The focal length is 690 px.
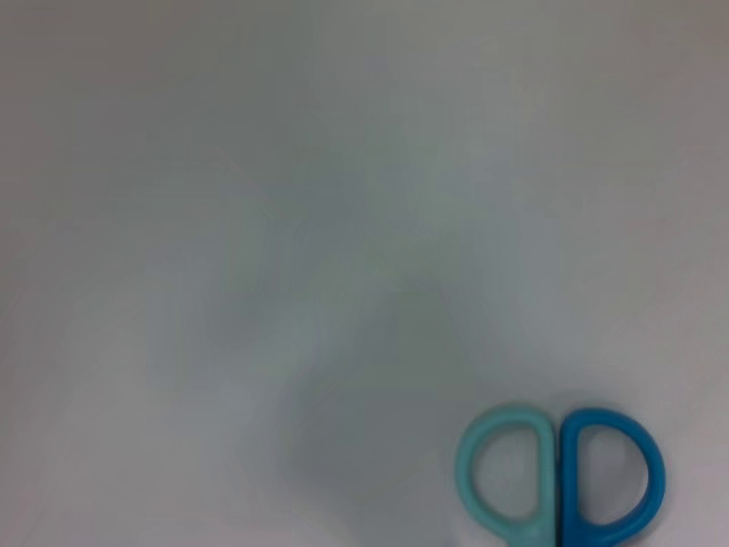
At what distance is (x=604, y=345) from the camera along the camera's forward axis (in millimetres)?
190

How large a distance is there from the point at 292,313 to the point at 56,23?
0.109 m

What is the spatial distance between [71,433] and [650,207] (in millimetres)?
174

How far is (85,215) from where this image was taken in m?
0.200

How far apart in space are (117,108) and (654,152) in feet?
0.497

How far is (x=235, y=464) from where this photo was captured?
19.5 cm

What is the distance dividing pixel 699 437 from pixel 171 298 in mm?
151

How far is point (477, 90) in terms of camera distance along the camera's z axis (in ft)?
0.637

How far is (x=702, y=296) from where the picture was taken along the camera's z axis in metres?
0.189

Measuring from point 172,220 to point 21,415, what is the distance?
70 mm

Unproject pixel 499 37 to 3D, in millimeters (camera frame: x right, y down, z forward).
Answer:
(36, -67, 194)

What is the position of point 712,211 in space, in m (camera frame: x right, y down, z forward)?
(0.092, -0.017, 0.189)

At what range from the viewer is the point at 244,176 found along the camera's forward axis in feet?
0.649

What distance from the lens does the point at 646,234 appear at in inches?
7.49

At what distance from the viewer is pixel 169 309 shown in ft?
0.649

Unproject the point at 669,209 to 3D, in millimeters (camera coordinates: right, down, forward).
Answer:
(81, -18, 190)

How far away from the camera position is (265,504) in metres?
0.194

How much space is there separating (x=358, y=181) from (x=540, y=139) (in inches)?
2.05
